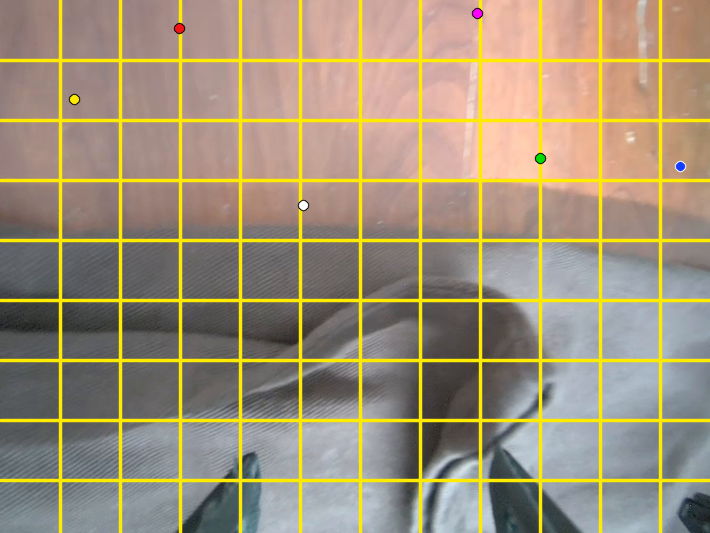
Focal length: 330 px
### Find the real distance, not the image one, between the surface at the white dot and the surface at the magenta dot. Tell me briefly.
About 4.2 inches, straight-line.

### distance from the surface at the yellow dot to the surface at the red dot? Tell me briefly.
~1.5 inches

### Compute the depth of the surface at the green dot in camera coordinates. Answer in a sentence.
It's roughly 6.3 inches from the lens.

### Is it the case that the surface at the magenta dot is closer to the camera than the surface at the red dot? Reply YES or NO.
NO

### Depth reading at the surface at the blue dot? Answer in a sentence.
Its depth is about 7.4 inches.

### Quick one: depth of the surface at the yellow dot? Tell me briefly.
Roughly 4.2 inches from the viewpoint.

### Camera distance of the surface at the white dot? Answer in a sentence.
It's 5.2 inches away.

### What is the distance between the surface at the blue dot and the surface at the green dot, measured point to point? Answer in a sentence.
I get 4.4 inches.

